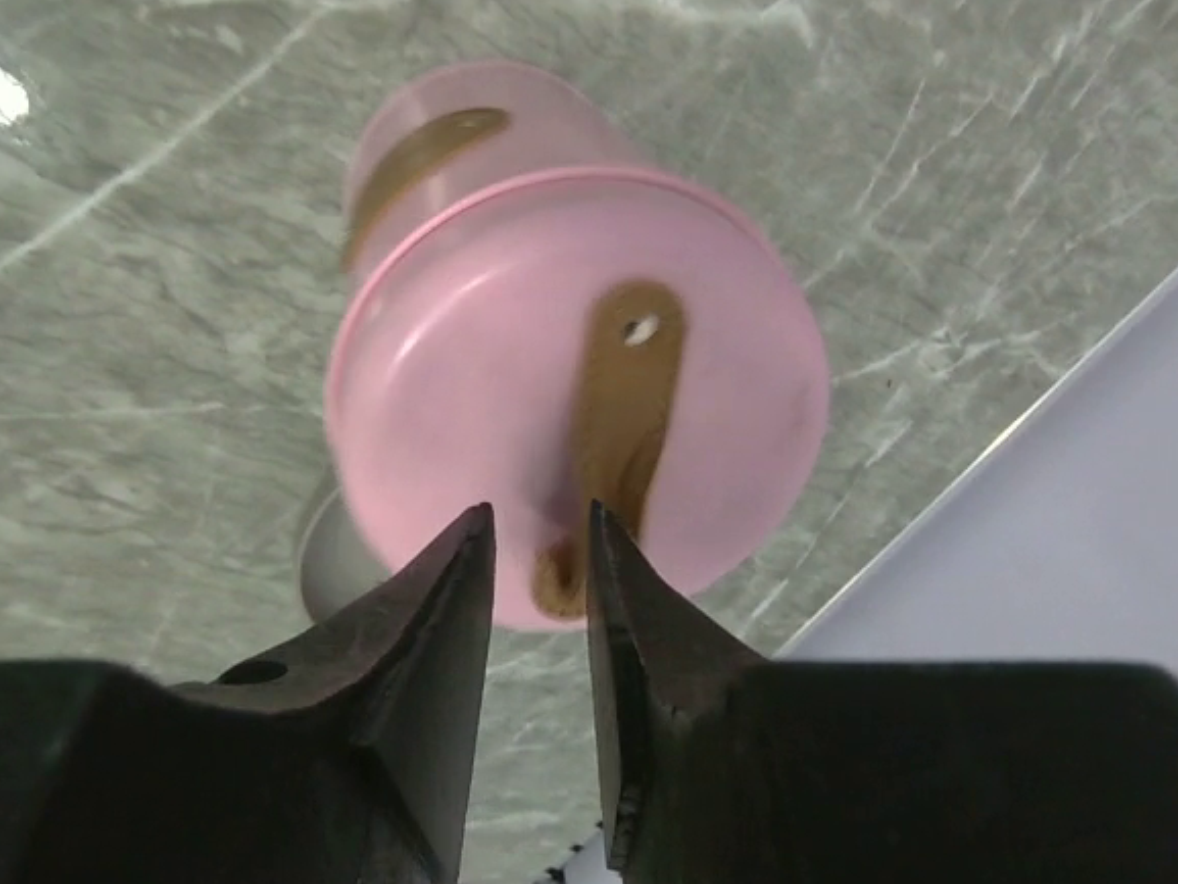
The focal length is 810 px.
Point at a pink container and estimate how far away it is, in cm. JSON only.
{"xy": [495, 250], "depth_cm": 14.2}
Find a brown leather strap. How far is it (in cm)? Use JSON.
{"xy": [629, 362], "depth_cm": 15.4}
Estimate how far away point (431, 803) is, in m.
0.084
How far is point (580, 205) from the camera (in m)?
0.143
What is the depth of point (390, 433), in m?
0.155
